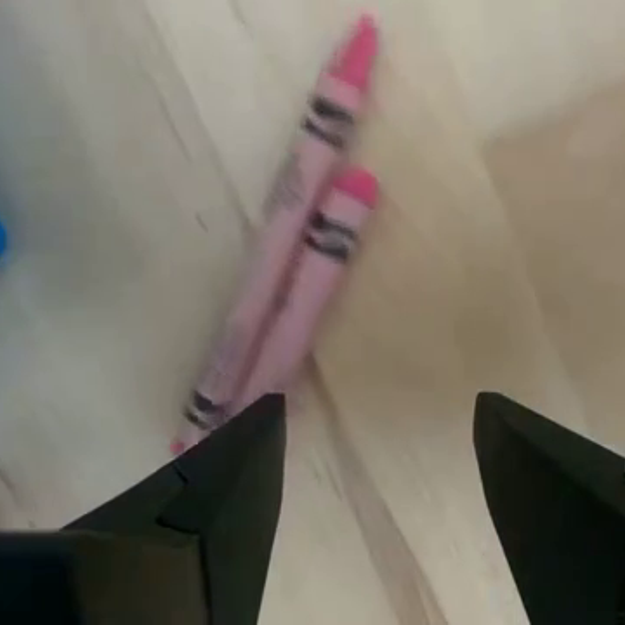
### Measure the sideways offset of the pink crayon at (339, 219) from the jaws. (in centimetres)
Left by 1.0 cm

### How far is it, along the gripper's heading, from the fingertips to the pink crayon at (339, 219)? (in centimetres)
About 0.7 cm

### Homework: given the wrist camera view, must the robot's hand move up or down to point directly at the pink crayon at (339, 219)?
Up

